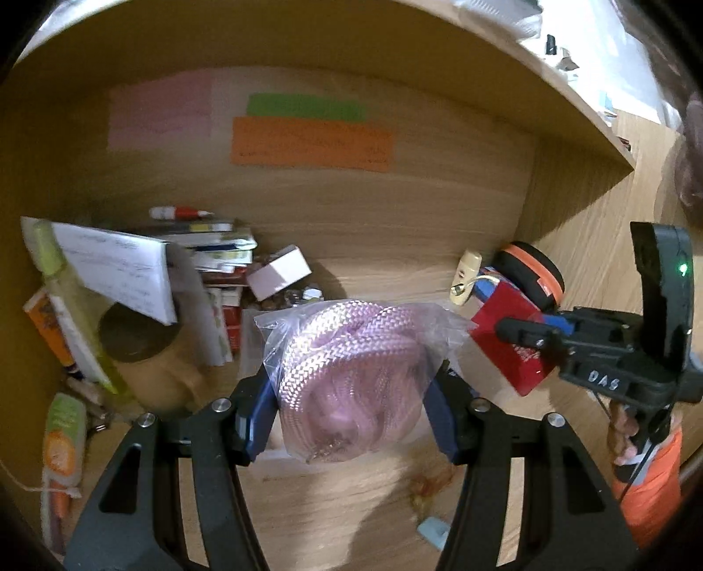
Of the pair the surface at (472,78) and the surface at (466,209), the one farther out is the surface at (466,209).
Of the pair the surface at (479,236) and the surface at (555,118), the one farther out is the surface at (479,236).
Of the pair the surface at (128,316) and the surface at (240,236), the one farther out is the surface at (240,236).
